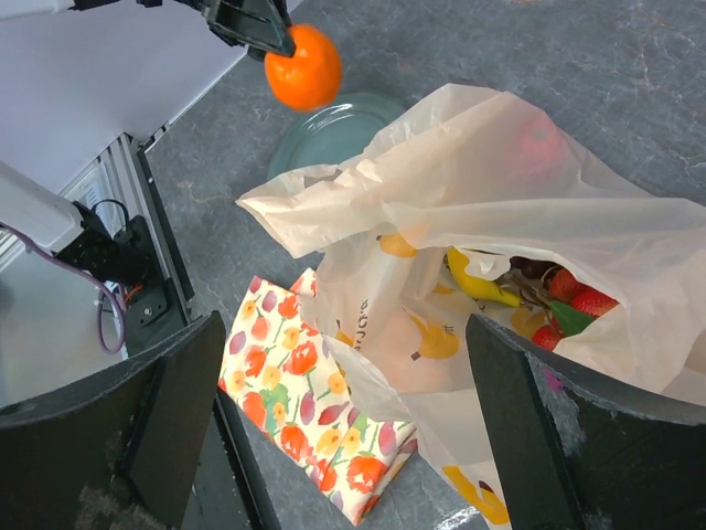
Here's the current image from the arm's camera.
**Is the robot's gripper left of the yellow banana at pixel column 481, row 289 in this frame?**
Yep.

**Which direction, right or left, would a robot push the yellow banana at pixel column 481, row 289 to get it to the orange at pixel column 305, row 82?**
Left.

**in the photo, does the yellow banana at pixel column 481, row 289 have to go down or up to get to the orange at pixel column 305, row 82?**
Up.

